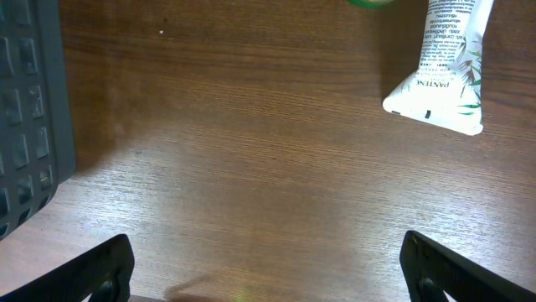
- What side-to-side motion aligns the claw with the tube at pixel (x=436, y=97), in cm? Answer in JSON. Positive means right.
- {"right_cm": 13}
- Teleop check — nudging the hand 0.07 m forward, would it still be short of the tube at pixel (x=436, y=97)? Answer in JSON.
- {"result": true}
